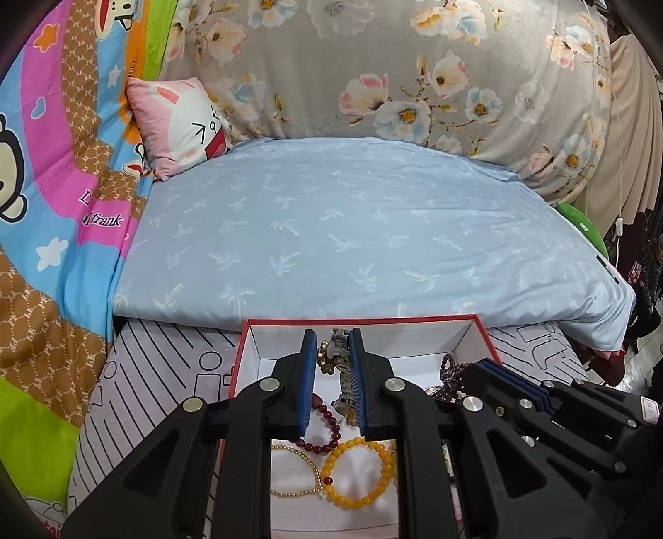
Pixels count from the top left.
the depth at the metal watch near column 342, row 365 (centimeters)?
12.4 cm
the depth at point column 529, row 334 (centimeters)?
28.0 cm
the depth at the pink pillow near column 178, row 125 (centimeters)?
54.9 cm
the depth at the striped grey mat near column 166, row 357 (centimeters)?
23.3 cm
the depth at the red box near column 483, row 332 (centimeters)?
21.4 cm
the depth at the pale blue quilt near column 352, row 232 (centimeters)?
39.3 cm
